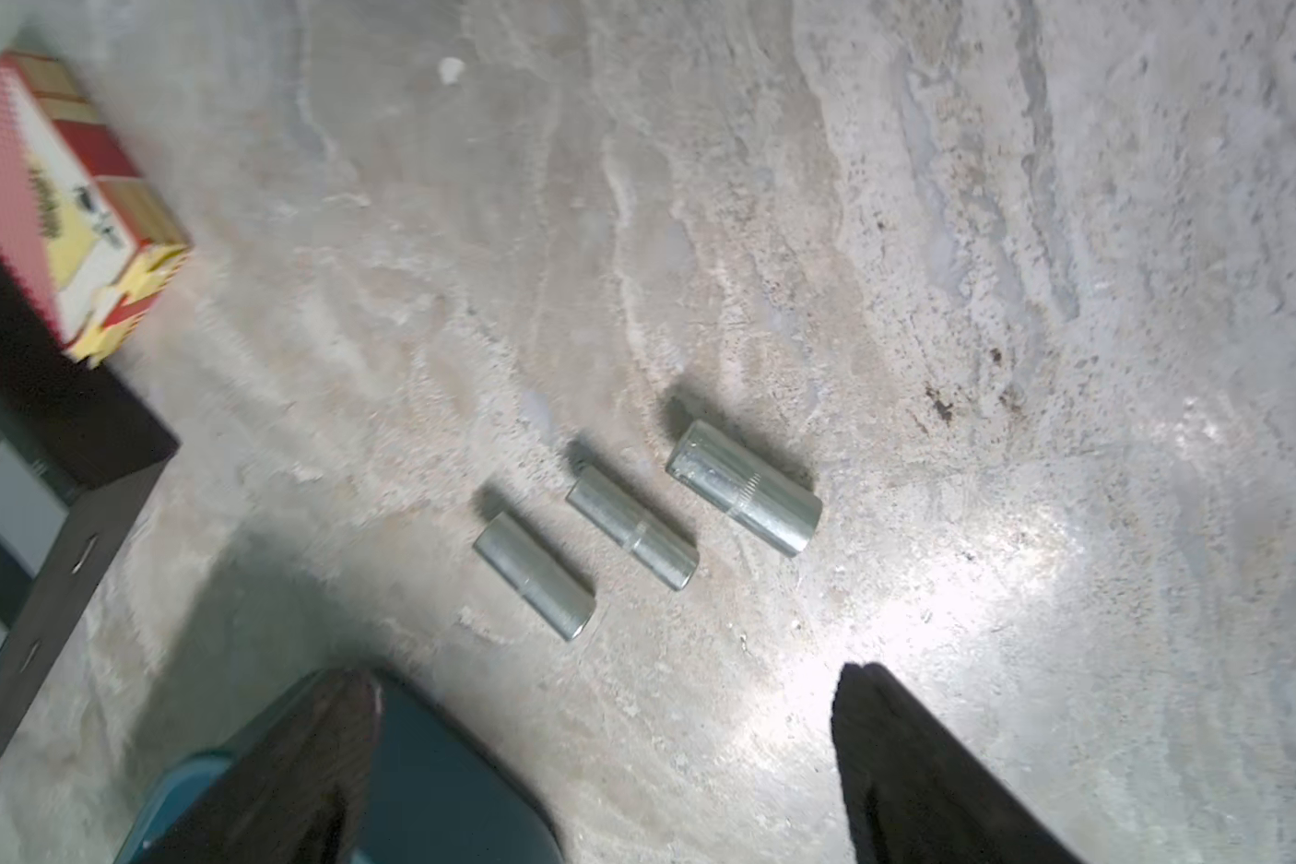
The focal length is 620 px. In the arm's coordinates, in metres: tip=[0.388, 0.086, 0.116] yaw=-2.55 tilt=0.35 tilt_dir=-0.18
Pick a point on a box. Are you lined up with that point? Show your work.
Box: at (76, 226)
Going straight down, the gripper lands at: (679, 449)
Gap right in the picture ≈ -0.234 m
Gap up in the picture ≈ 0.060 m
Picture right, in the arm's axes = (cos(yaw), sin(yaw)) = (cos(-2.55), sin(-2.55)) = (-0.830, -0.558)
Picture up, in the arm's axes = (-sin(yaw), cos(yaw)) = (0.558, -0.830)
Move = gap right × picture right + gap up × picture up = -0.234 × (-0.830, -0.558) + 0.060 × (0.558, -0.830) = (0.228, 0.081) m
Goal = tip + move = (0.388, 0.086) + (0.228, 0.081) = (0.616, 0.167) m
Length of the move = √(0.228² + 0.081²) = 0.242 m
Lined up (within 0.02 m)? 0.242 ≥ 0.02, so no
